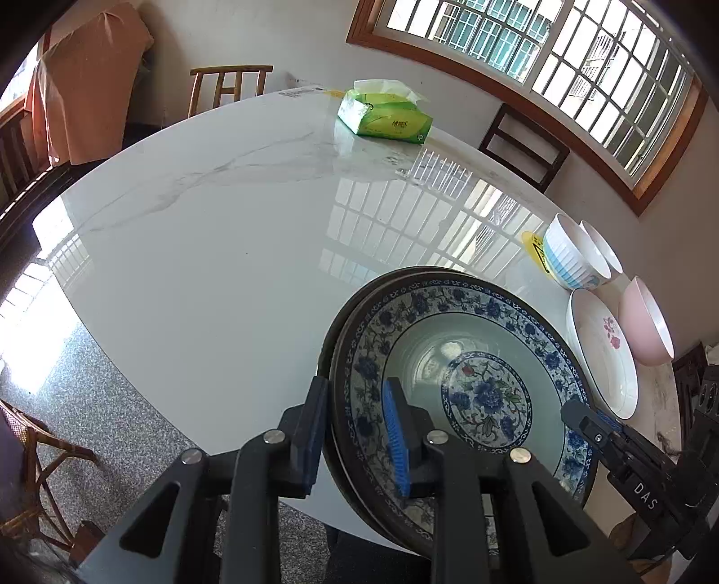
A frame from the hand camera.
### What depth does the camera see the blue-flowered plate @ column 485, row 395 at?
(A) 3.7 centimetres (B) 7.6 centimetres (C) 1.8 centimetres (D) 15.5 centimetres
(D)

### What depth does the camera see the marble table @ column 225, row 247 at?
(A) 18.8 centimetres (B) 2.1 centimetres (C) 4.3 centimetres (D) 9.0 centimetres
(A)

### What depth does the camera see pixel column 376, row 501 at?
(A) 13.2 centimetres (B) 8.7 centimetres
(B)

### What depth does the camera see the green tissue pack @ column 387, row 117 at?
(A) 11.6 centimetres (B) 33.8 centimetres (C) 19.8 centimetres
(B)

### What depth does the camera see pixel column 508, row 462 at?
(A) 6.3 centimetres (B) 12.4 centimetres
(A)

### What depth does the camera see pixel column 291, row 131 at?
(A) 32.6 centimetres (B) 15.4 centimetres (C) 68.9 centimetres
(A)

